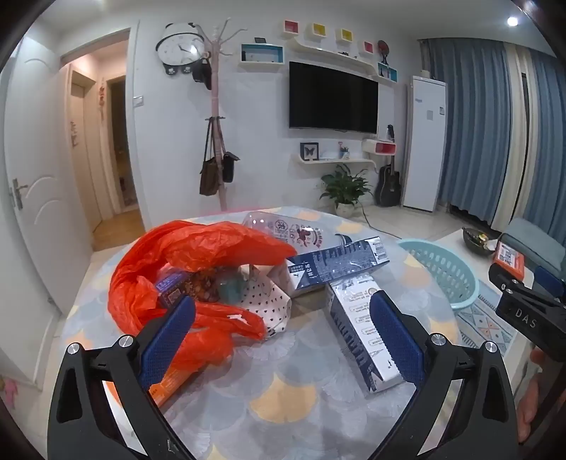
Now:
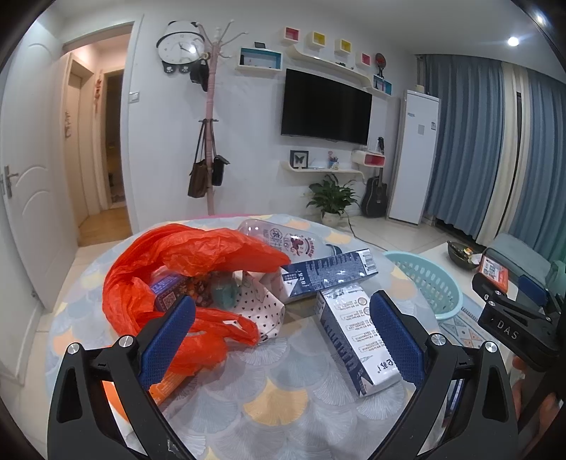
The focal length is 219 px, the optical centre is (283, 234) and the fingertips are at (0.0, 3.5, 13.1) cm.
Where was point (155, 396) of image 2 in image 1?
[158, 394]
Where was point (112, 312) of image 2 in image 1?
[116, 311]
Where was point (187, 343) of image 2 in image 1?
[189, 340]
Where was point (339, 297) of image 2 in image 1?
[348, 288]
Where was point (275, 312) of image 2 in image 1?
[281, 306]
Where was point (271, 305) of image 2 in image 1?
[277, 299]
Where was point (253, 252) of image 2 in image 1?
[255, 244]
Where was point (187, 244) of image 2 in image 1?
[188, 239]
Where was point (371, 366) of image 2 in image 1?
[382, 360]
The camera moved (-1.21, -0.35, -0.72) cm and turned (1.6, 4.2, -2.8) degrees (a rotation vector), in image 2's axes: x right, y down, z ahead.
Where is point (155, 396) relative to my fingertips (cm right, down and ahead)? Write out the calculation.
Same point in image 1: (158, 394)
Lens distortion: significant, but it mostly cancels in the depth
With the camera's turn undone = (158, 394) rotated by (-1.6, -4.2, 2.8) degrees = (124, 405)
Disparity in x = 124 - 155 = -31 px
Pixels from centre = 124 - 283 = -159 px
Depth = (focal length * move right - pixels from centre * move ahead) / disparity = (219 * (-1.21) - (-159) * (-0.72)) / (-31) = (-264.99 - 114.48) / (-31) = -379.47 / (-31) = 12.2 cm
Right of the camera ~ -10.9 cm
Down from the camera ~ 13.8 cm
From the fingertips = (right, down, depth) - fingertips = (-10.9, 13.8, 12.2) - (0.0, 3.5, 13.1) = (-10.9, 10.3, -0.9) cm
Between the fingers? no
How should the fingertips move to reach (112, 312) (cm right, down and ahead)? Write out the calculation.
Same point in image 1: (116, 311)
Lens distortion: too large to triangulate
Depth ~ 13.0 cm
Right of the camera ~ -14.1 cm
Down from the camera ~ 6.4 cm
From the fingertips = (right, down, depth) - fingertips = (-14.1, 6.4, 13.0) - (0.0, 3.5, 13.1) = (-14.1, 2.9, -0.1) cm
Between the fingers? no
